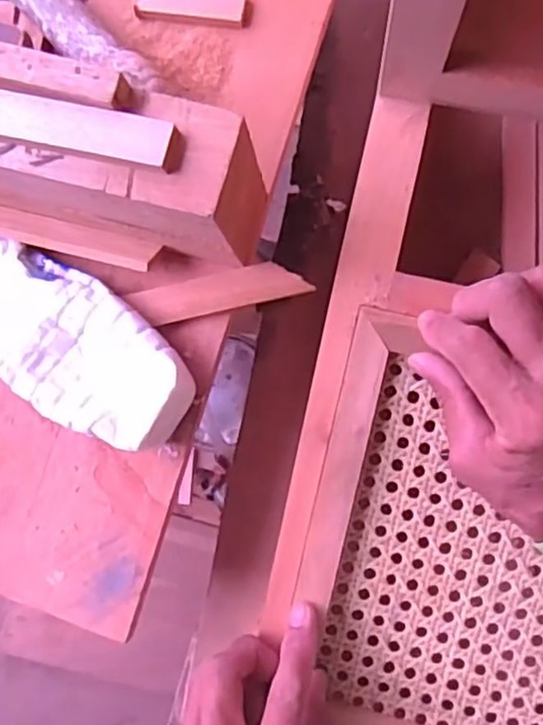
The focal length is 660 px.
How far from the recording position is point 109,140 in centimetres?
29.1

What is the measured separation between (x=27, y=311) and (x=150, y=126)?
0.144 m

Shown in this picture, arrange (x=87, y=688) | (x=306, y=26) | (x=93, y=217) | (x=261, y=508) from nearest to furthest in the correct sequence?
(x=93, y=217) → (x=306, y=26) → (x=261, y=508) → (x=87, y=688)

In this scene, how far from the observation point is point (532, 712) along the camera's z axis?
1.326ft

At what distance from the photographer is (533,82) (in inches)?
13.35

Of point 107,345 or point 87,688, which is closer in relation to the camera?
point 107,345

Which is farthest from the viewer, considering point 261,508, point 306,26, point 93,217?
point 261,508

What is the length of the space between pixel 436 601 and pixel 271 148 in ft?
0.956

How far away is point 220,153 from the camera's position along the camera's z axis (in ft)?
0.962

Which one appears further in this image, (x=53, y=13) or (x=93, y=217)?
(x=53, y=13)

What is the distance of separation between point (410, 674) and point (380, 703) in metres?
0.028

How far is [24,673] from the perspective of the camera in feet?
3.707

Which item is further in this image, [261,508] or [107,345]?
[261,508]

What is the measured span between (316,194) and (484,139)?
0.408 ft

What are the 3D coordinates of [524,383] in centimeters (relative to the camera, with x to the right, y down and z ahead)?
(11.8, 1.0, 30.7)

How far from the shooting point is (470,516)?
39.3 centimetres

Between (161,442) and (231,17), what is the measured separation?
260 millimetres

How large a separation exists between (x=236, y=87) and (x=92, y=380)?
0.643 feet

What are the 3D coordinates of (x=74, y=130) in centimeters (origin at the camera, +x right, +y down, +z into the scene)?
(-8.7, -10.3, 29.2)

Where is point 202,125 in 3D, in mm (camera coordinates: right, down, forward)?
(-31, -106, 296)

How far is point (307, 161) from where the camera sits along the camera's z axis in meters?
0.475

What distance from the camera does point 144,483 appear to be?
38.3 centimetres

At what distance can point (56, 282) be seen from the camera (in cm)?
38.0
